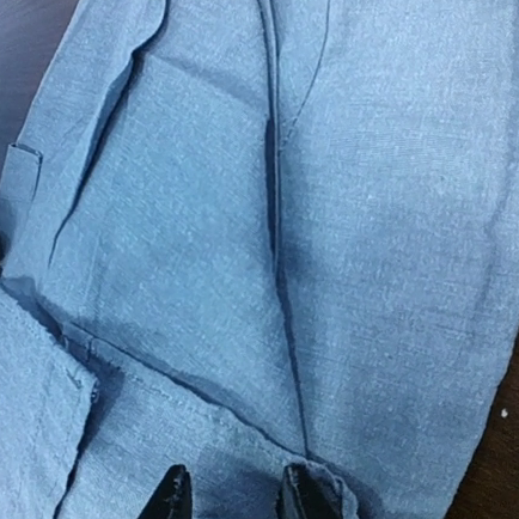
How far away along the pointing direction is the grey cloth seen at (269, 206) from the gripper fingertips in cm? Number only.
3.4
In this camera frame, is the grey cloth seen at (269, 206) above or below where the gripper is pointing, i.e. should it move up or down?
up
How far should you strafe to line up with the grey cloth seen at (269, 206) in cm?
right 0.8
